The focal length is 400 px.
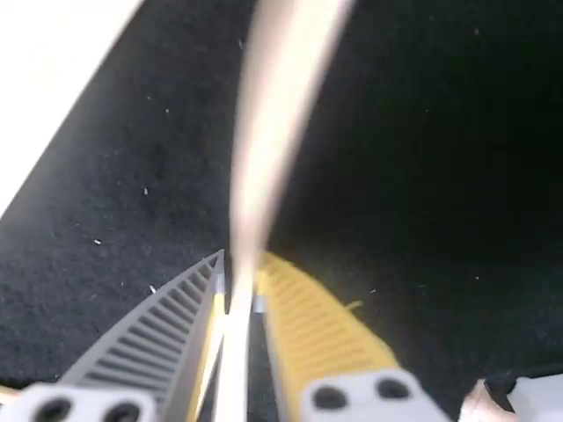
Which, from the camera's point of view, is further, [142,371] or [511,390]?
[511,390]

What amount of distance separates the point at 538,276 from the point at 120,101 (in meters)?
0.144

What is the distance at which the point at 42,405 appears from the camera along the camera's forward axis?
0.227 ft

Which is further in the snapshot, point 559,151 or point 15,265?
point 15,265

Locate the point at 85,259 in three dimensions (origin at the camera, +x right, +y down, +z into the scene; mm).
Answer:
(-70, 20, 151)

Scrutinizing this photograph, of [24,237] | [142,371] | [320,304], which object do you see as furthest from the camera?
[24,237]

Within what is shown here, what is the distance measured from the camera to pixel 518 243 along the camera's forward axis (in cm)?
12.4

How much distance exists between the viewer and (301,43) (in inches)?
4.23

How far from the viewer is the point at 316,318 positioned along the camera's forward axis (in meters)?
0.100

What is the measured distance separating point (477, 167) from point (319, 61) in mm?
56

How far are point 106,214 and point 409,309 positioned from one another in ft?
0.363

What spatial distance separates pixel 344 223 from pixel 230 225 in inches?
1.50

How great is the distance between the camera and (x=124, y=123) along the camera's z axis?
13.2 centimetres

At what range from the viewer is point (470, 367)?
14.1 cm

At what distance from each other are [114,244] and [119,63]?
6.3 centimetres

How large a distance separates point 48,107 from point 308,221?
0.094m

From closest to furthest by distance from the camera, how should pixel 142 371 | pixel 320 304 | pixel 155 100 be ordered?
pixel 142 371
pixel 320 304
pixel 155 100

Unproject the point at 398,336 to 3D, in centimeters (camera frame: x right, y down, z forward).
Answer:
(4.5, 4.6, 14.0)

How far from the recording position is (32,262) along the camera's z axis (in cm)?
15.5

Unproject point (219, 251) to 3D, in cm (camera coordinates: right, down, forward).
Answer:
(-1.8, 1.6, 14.0)

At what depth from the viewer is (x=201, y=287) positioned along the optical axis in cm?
11.1

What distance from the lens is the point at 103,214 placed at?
144mm

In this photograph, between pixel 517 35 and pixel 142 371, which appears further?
pixel 517 35
